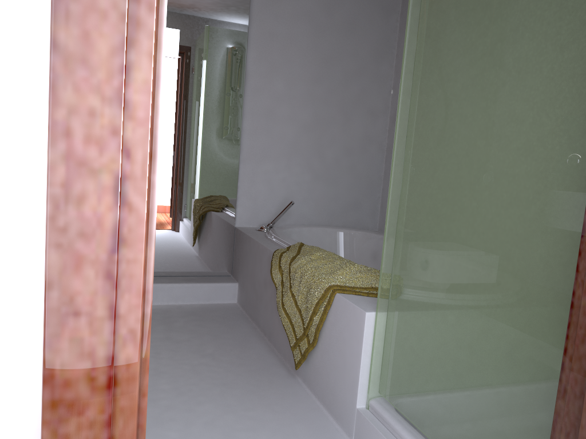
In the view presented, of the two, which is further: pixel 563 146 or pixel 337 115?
pixel 337 115

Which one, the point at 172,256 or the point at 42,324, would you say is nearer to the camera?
the point at 42,324

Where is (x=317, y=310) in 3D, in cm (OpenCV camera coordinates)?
(9, 34, 191)

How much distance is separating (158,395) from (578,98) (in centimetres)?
166

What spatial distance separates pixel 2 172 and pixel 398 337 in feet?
4.32

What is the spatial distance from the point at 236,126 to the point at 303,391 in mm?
1743

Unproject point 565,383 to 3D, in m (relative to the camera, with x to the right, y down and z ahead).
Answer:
(0.47, 0.29, 0.89)

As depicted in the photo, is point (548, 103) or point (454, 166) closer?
point (548, 103)

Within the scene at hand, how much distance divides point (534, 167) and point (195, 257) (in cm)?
241

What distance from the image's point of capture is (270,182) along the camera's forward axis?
3.31m

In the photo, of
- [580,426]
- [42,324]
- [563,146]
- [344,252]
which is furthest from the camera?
[344,252]

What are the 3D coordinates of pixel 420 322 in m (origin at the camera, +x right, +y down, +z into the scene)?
(0.37, 0.29, 1.45)

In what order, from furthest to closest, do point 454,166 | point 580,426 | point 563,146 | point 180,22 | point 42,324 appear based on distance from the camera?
point 180,22 → point 454,166 → point 563,146 → point 580,426 → point 42,324

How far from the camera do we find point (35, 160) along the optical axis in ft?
1.50

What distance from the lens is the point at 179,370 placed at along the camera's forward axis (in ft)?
6.98

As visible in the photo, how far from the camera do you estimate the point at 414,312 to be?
1.48m

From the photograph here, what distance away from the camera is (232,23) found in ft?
10.0

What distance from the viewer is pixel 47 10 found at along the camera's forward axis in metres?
0.44

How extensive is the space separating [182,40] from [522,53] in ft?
7.49

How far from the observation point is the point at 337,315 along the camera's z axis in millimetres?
1824

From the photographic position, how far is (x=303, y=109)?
332cm

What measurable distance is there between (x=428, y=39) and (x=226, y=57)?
186cm

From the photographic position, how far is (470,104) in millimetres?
1288
